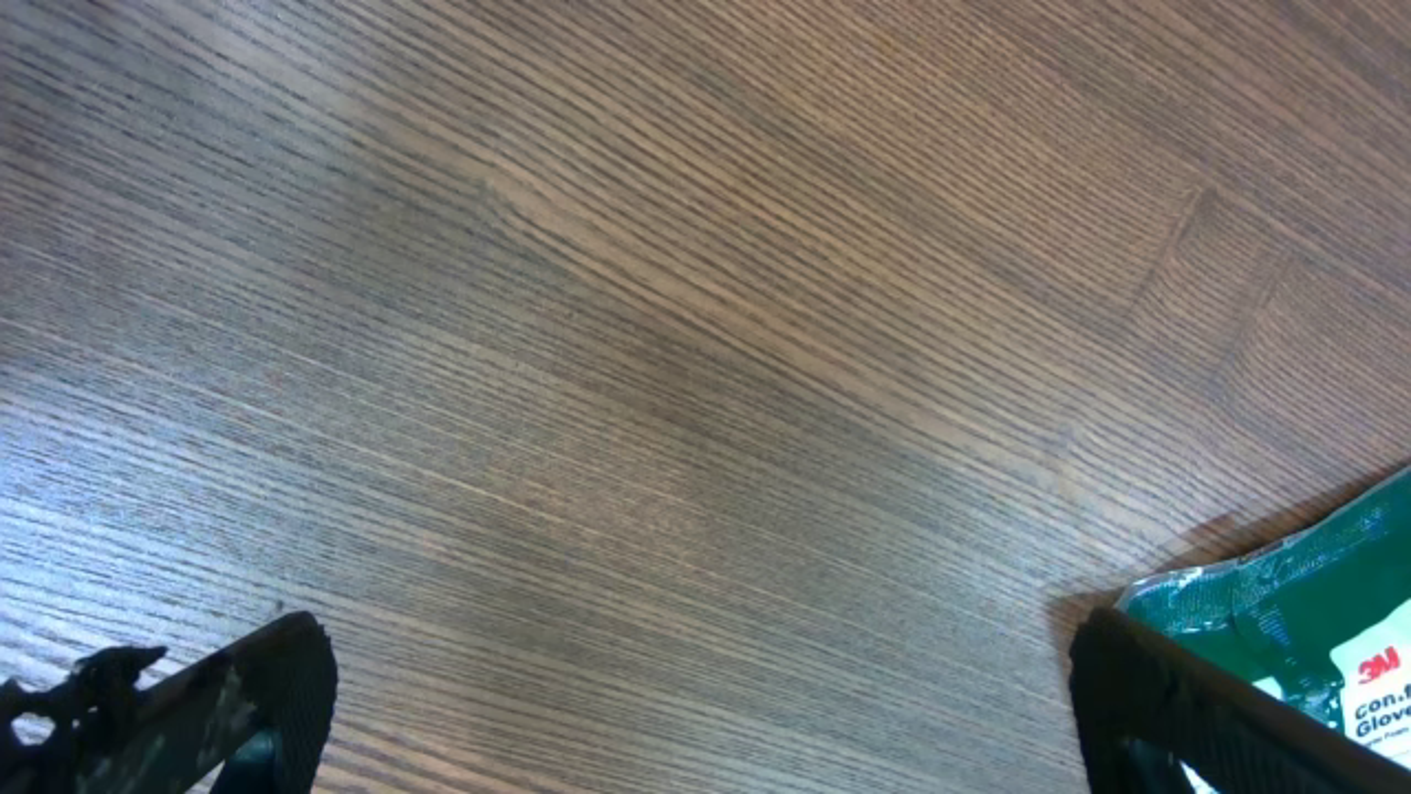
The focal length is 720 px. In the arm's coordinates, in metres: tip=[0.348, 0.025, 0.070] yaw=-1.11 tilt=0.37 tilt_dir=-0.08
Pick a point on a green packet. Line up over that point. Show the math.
Green packet: at (1290, 614)
Where the gripper would land: (639, 486)
Error right in the picture ≈ 0.198 m
Error up in the picture ≈ -0.047 m
Picture right, in the arm's axes = (cos(yaw), sin(yaw)) = (cos(-1.11), sin(-1.11)) = (0.445, -0.896)
Picture up, in the arm's axes = (-sin(yaw), cos(yaw)) = (0.896, 0.445)
Move = error right × picture right + error up × picture up = 0.198 × (0.445, -0.896) + (-0.047) × (0.896, 0.445) = (0.046, -0.198) m
New position = tip + move = (0.348, 0.025) + (0.046, -0.198) = (0.394, -0.173) m
Distance to move = √(0.046² + (-0.198)²) = 0.203 m
Lined up already (within 0.02 m)? 0.203 ≥ 0.02, so no
